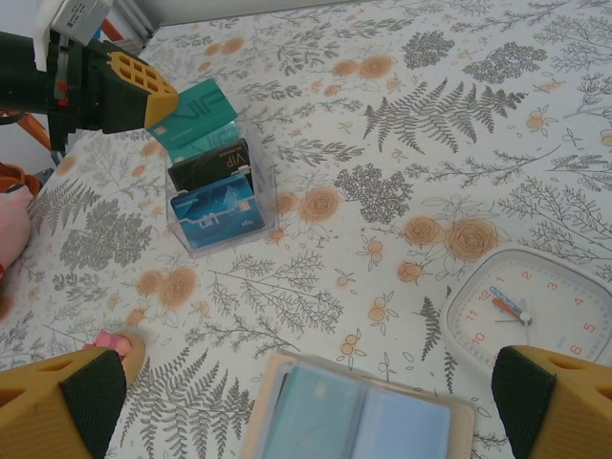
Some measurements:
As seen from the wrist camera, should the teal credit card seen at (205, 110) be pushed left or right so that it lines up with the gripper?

Right.

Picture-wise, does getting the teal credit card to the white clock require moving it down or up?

Down.

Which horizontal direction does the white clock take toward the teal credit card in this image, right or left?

Left.

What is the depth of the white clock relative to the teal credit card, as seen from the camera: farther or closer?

Closer.

